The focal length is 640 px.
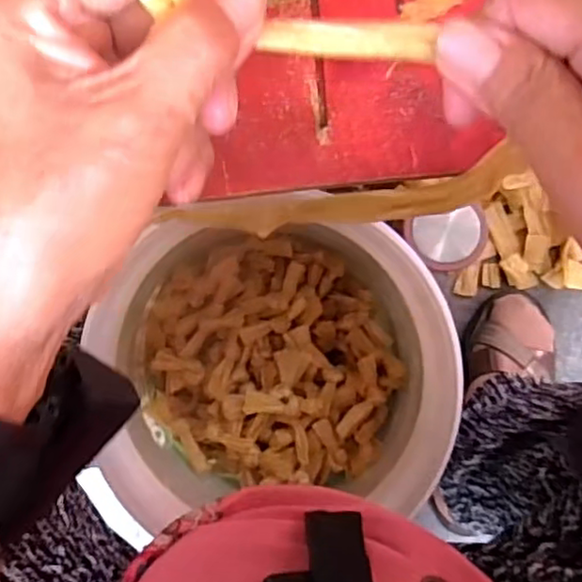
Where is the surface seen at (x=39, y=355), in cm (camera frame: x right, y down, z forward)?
(-7.1, 1.8, 17.8)

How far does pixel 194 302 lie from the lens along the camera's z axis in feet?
1.934

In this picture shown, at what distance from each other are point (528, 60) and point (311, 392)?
44.1 cm

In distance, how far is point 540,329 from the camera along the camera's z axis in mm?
667

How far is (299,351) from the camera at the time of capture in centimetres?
58.9

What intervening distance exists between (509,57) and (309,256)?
1.440 feet

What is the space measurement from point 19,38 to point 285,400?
1.465 feet

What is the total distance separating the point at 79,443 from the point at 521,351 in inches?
20.59

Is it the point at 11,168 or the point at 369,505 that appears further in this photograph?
the point at 369,505

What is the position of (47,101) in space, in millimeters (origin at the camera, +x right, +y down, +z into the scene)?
(-60, -47, 150)

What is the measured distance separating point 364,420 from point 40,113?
461mm

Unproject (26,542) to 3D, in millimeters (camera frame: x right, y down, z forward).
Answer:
(-125, 118, 305)

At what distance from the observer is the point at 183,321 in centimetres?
59.4

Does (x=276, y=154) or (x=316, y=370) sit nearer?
(x=276, y=154)

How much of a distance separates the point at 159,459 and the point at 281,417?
4.28 inches

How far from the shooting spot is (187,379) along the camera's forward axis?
0.593 meters

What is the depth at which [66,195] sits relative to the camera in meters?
0.148

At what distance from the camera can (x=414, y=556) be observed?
355 mm

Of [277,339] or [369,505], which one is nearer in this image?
[369,505]

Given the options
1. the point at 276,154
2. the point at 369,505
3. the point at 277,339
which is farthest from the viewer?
the point at 277,339

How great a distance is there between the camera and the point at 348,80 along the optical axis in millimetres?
258

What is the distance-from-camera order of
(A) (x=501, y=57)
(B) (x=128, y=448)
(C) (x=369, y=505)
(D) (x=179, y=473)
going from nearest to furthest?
(A) (x=501, y=57), (C) (x=369, y=505), (B) (x=128, y=448), (D) (x=179, y=473)

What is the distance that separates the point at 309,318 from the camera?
595mm
